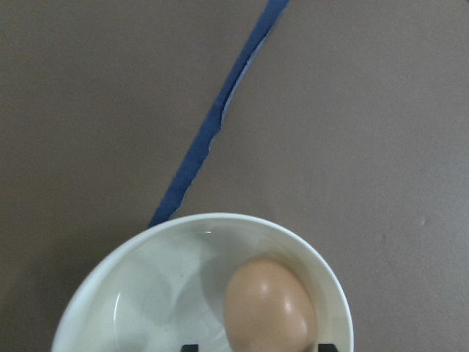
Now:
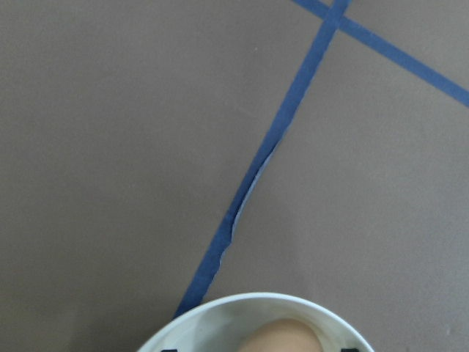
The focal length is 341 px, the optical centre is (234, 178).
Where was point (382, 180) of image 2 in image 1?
[376, 74]
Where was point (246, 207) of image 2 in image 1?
[237, 94]
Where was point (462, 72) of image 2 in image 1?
out of view
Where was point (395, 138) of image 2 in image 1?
[392, 31]
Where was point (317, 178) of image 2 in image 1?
[310, 68]
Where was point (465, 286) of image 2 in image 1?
[443, 182]
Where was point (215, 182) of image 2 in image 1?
[204, 66]
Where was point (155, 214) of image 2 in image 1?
[142, 96]
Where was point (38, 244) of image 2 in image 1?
[18, 122]
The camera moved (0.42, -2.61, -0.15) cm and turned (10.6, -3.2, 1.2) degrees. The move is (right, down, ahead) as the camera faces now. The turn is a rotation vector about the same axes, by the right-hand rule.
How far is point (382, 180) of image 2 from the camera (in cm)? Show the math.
Match in image 1: (376, 74)
Lens distortion: small
Corrected for the turn = (376, 74) rotated by (-10.6, 3.2, -1.2) degrees = (391, 135)
Shift in y = 135 - 180 = -45 px
Pixels from centre = 135 - 178 = -43 px
Depth = (focal length * move down - pixels from centre * move ahead) / shift = (341 * (-2.61) - (-43) * (-0.15)) / (-45) = (-890.01 - 6.45) / (-45) = -896.46 / (-45) = 19.9 cm
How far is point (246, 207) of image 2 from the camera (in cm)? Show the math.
Match in image 1: (237, 94)
Lens distortion: small
Corrected for the turn = (237, 94) rotated by (-10.6, 3.2, -1.2) degrees = (255, 158)
Shift in y = 158 - 207 = -49 px
Pixels from centre = 158 - 178 = -20 px
Depth = (focal length * move down - pixels from centre * move ahead) / shift = (341 * (-2.61) - (-20) * (-0.15)) / (-49) = (-890.01 - 3) / (-49) = -893.01 / (-49) = 18.2 cm
